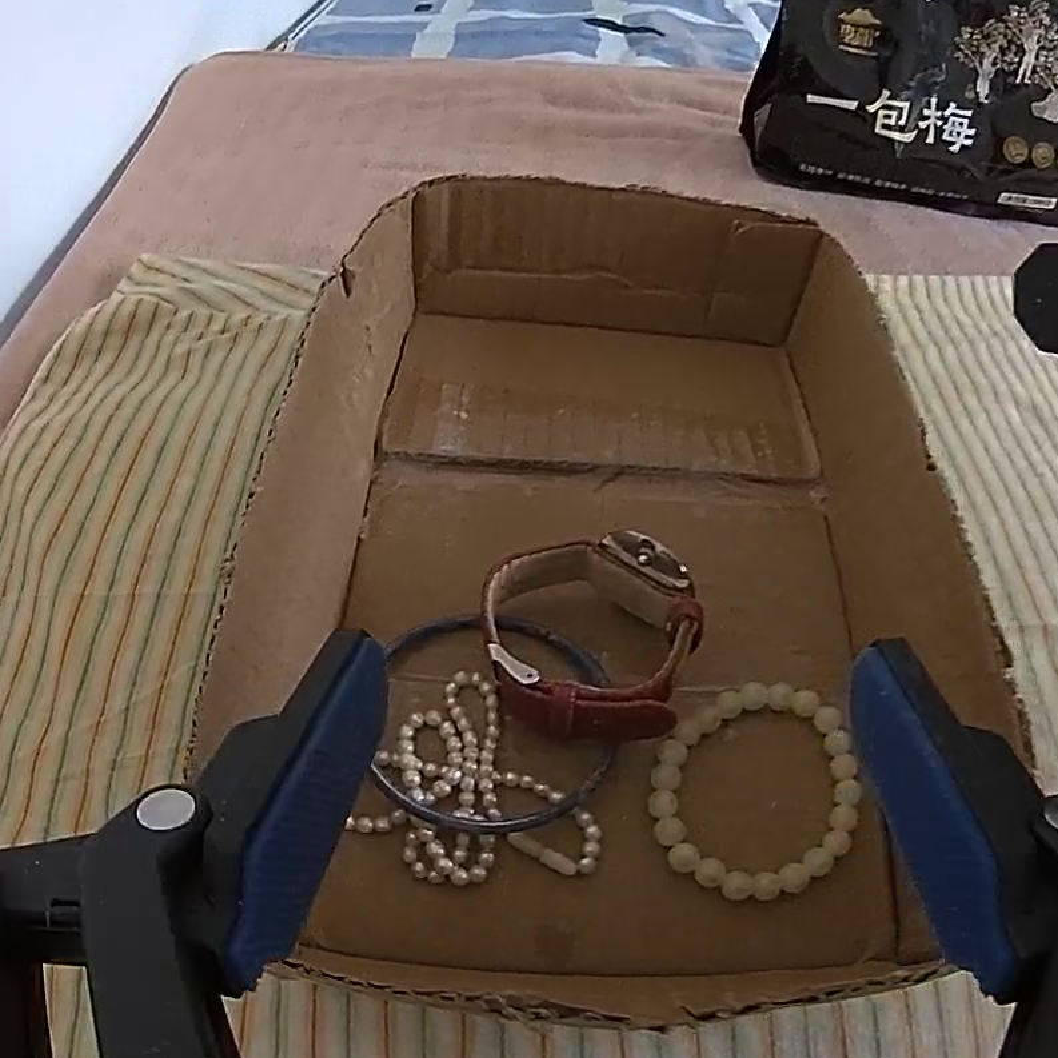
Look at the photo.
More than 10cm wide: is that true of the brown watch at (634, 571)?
No.
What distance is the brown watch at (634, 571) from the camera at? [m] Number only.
0.223
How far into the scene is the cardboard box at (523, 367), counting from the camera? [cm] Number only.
30.6
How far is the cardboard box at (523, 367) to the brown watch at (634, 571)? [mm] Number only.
111
